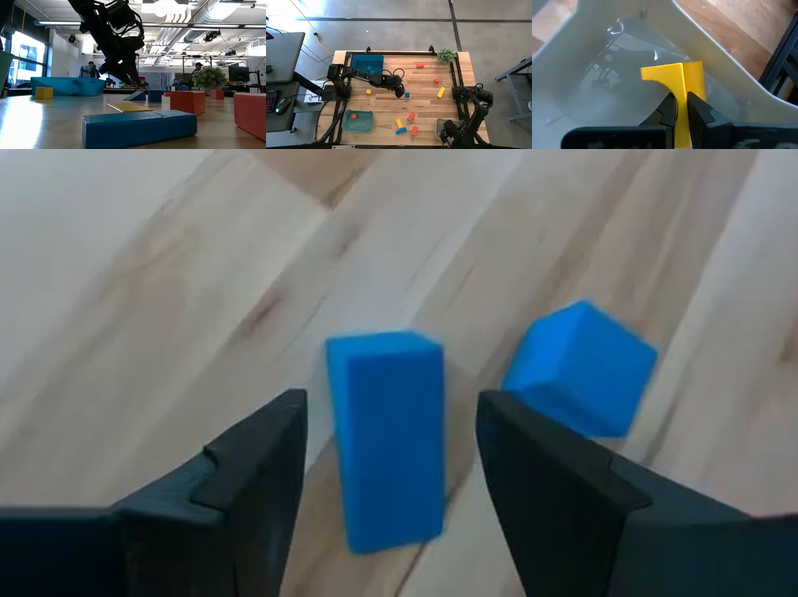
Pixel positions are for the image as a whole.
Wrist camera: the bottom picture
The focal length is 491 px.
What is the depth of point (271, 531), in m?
0.074
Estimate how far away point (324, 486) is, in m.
0.149
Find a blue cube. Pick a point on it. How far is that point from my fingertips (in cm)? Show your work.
Where the fingertips would meet: pixel (401, 414), depth ~ 11.0 cm
Blue cube: pixel (580, 368), depth ~ 14.2 cm
Ahead = object depth - fingertip depth = 14.2 - 11.0 = 3.2 cm
Right of the fingertips ~ 5.5 cm
Down from the fingertips ~ -0.8 cm
Straight-line distance = sqrt(ahead**2 + right**2 + down**2) = sqrt(3.2**2 + 5.5**2 + (-0.8)**2) = 6.4 cm
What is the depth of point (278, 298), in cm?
16.0
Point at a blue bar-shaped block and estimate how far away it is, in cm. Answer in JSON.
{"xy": [385, 438], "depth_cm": 14.0}
